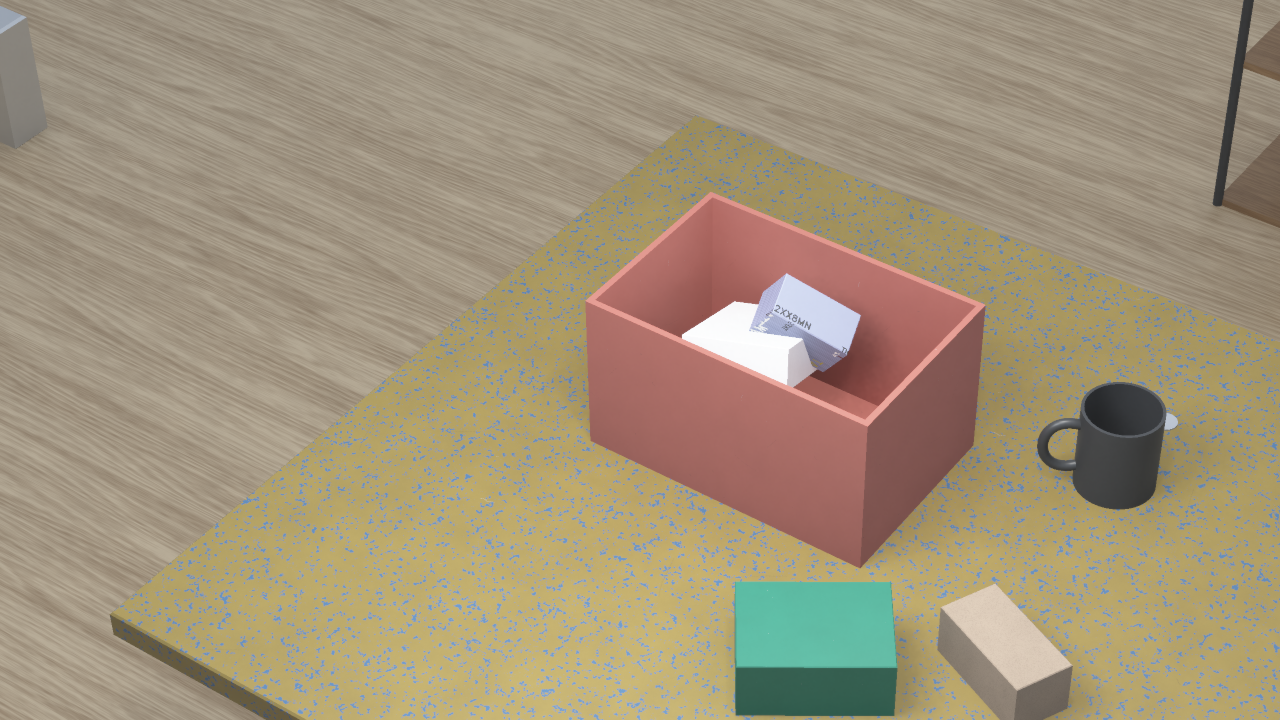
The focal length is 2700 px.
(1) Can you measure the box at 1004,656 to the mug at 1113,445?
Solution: ~0.27 m
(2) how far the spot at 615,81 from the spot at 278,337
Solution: ~0.77 m
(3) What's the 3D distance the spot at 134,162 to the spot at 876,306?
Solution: ~1.83 m
